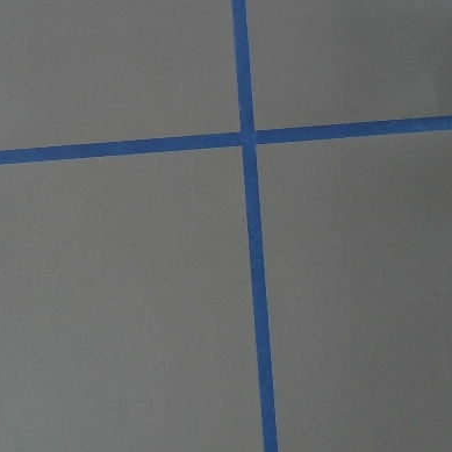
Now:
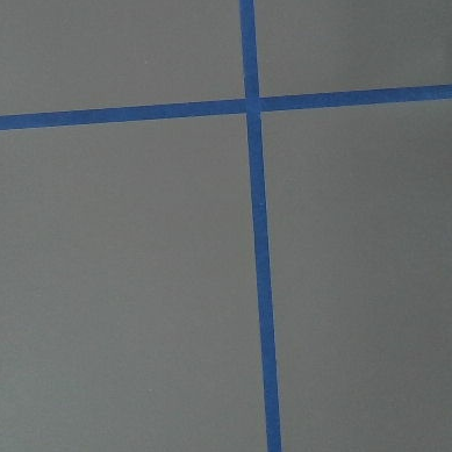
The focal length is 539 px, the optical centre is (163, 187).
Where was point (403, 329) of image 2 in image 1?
[398, 357]
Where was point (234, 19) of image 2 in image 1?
[228, 54]
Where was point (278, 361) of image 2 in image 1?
[275, 390]
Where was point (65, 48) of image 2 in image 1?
[64, 83]
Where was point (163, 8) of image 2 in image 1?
[159, 44]
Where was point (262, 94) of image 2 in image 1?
[257, 127]
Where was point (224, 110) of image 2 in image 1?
[220, 143]
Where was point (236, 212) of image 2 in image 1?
[233, 242]
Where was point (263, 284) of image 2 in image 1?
[260, 313]
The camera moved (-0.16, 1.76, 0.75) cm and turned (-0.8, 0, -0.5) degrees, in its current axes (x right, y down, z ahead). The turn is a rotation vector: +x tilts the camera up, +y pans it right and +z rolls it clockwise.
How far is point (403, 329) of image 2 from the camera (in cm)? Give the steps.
Match in image 1: (398, 357)
Lens distortion: small
Corrected for the turn = (398, 357) rotated by (0.8, 0, 0.5) degrees = (396, 351)
Shift in y = 351 - 329 = 22 px
Pixels from centre = 351 - 187 = 164 px
Depth = (focal length * move down - pixels from centre * move ahead) / shift = (539 * 1.76 - 164 * 0.75) / 22 = (948.64 - 123) / 22 = 825.64 / 22 = 37.5 cm
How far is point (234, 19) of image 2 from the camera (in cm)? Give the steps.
Match in image 1: (228, 54)
Lens distortion: small
Corrected for the turn = (228, 54) rotated by (0.8, 0, 0.5) degrees = (229, 47)
Shift in y = 47 - 19 = 28 px
Pixels from centre = 47 - 187 = -140 px
Depth = (focal length * move down - pixels from centre * move ahead) / shift = (539 * 1.76 - (-140) * 0.75) / 28 = (948.64 - (-105)) / 28 = 1053.64 / 28 = 37.6 cm
